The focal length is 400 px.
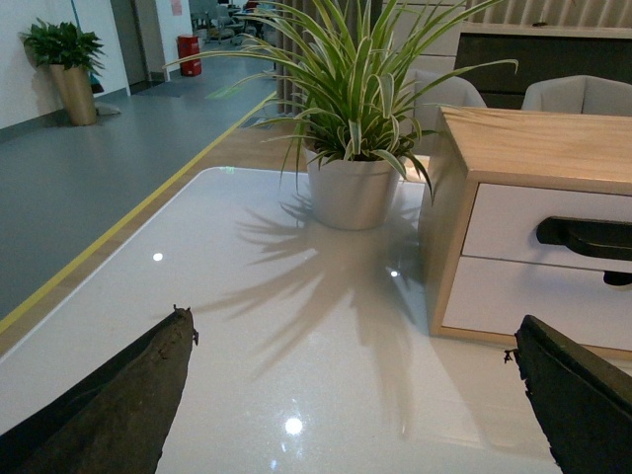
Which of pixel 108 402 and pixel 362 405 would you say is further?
pixel 362 405

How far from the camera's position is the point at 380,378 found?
41.7 cm

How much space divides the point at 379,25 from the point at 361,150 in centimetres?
17.7

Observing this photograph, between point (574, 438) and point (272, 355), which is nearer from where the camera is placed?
point (574, 438)

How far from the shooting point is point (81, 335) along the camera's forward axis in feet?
1.51

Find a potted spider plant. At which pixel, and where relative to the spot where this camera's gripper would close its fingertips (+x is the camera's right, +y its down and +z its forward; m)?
(351, 189), offset (0.046, -0.105, 0.514)

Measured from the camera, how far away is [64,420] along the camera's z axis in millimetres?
63

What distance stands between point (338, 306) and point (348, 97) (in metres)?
0.29

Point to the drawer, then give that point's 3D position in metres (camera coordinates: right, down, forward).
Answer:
[504, 221], at (0.178, -0.020, 0.371)

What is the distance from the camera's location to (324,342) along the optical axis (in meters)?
0.46

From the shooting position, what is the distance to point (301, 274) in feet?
1.88

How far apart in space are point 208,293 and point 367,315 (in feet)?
0.70

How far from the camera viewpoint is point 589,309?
0.41 meters

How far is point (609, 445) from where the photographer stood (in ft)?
0.23

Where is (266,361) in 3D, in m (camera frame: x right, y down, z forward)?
(-0.054, 0.131, 0.433)

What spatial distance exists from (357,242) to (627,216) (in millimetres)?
367

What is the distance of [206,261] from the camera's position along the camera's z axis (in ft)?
1.95

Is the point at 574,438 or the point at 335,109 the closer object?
the point at 574,438

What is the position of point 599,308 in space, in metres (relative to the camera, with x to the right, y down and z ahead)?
(0.296, 0.069, 0.407)
